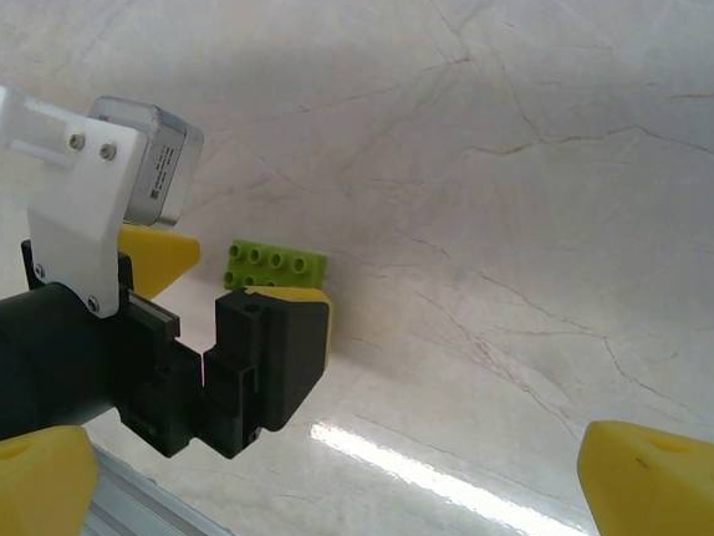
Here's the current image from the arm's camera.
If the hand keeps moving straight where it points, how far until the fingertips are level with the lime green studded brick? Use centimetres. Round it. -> ~19 cm.
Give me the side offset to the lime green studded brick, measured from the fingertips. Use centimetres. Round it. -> 4 cm left.
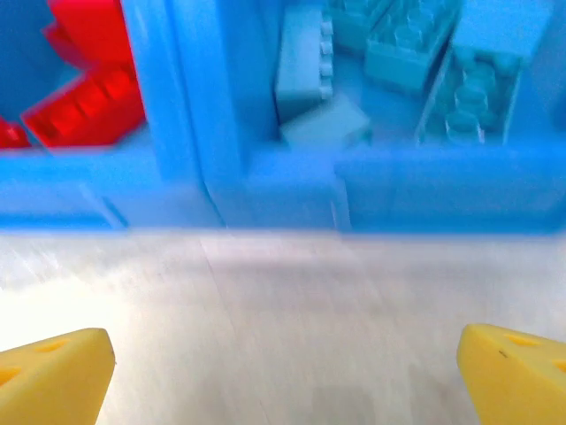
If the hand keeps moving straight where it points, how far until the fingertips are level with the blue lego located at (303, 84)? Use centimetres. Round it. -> ~9 cm.
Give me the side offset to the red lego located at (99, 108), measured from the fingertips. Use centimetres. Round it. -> 9 cm left.
